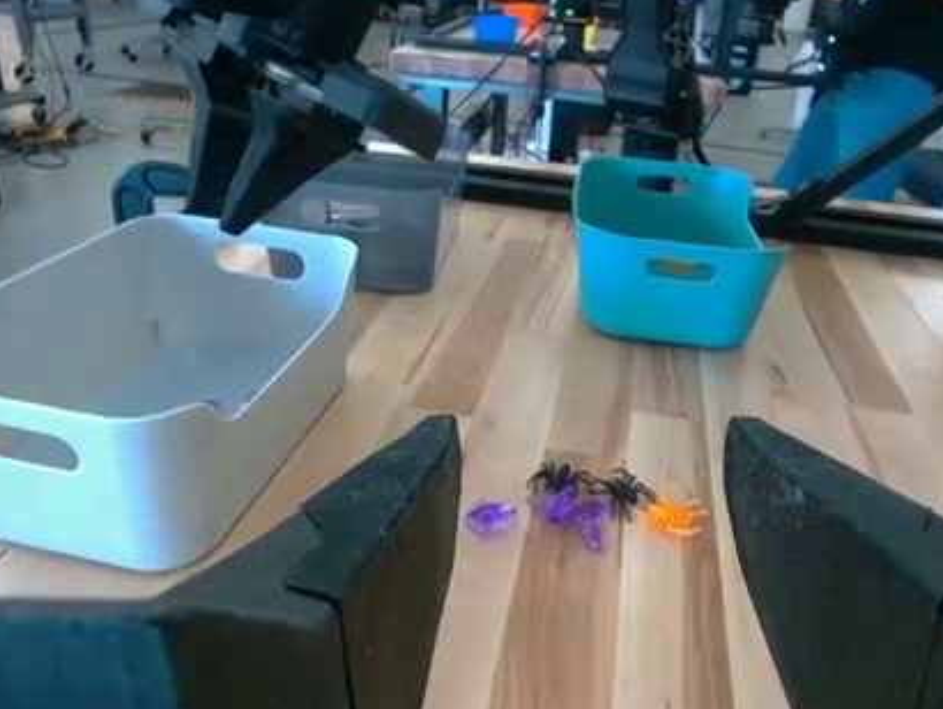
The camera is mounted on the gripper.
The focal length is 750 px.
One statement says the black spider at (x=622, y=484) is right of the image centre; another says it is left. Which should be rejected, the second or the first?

The second

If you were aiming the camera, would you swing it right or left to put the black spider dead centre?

Right

